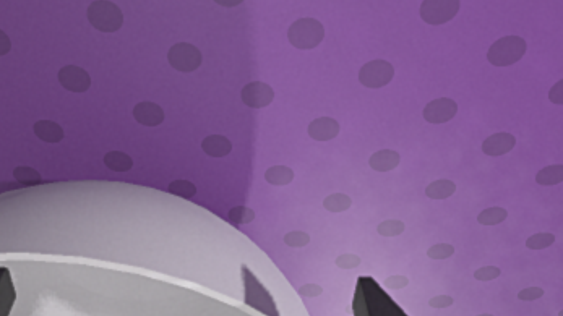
the point at column 187, row 75 observed depth (cm) = 17
true distance the point at column 456, row 268 to the point at column 406, row 179 (cm) = 6
distance from camera to the point at column 317, row 281 (cm) = 25
